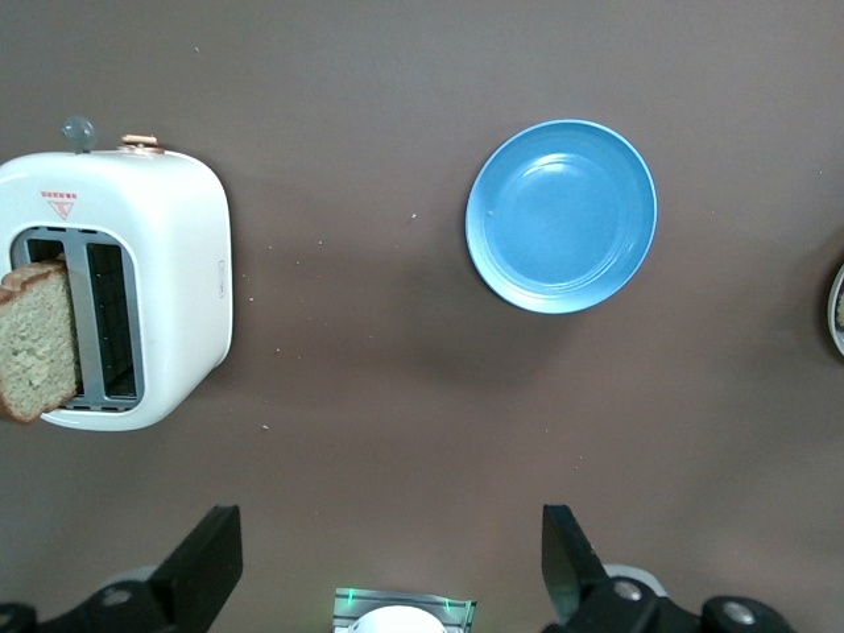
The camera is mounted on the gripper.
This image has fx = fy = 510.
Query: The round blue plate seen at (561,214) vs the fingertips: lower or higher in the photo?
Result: higher
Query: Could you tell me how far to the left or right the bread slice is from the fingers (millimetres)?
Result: left by 273 mm
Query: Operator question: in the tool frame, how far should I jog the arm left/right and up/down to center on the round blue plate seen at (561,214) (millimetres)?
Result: right by 152 mm / up by 143 mm
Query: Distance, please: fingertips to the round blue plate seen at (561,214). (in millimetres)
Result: 442 mm
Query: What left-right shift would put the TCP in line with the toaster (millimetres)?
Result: left by 203 mm
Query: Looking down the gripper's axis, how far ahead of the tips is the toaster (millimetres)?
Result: 216 mm
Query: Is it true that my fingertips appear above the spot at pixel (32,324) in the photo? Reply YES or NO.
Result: NO
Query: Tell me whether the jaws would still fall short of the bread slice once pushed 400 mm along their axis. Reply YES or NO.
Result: NO
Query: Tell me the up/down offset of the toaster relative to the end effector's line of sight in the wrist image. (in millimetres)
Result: up by 120 mm
